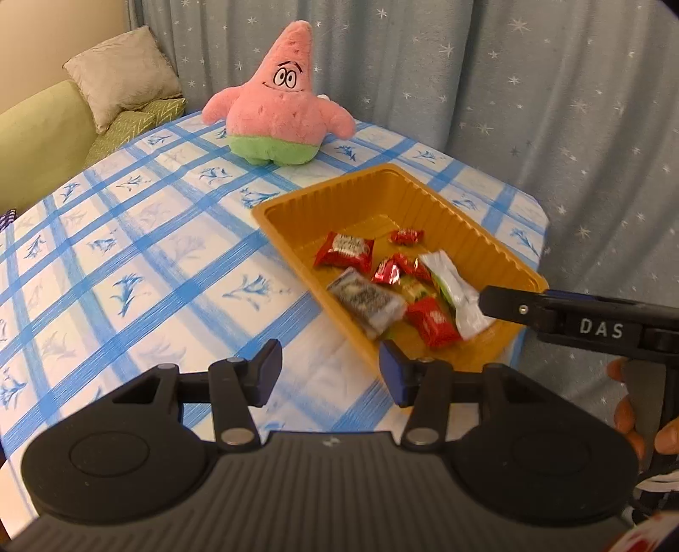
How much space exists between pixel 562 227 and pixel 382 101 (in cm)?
52.3

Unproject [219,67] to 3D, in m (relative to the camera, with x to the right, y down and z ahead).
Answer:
(-0.398, -0.723, 0.922)

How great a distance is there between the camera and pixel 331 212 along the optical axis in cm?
39.7

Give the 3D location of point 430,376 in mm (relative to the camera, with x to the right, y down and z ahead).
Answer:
(30, 32, 88)

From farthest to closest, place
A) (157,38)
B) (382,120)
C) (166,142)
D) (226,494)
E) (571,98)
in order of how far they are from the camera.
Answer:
1. (157,38)
2. (382,120)
3. (166,142)
4. (571,98)
5. (226,494)

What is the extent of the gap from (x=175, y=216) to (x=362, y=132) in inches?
17.19

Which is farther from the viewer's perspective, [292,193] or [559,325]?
[292,193]

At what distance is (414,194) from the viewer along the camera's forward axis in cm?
39.8

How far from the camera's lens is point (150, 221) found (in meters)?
0.419

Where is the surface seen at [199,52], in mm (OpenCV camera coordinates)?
(-520, -858, 961)

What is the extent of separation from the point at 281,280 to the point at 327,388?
14.0cm

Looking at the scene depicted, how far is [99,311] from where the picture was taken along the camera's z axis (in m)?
0.309

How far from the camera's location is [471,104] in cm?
58.1

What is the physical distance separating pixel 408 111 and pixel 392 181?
0.302 m

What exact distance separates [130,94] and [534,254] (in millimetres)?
1413

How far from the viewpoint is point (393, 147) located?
610mm

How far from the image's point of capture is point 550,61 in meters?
0.398

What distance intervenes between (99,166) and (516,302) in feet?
2.451

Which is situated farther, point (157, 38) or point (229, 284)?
point (157, 38)

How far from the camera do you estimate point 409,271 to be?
35.3 cm

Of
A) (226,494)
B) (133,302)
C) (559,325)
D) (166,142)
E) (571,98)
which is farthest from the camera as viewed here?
(166,142)

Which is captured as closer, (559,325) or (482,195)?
(559,325)

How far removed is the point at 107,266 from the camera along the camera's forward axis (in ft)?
1.168
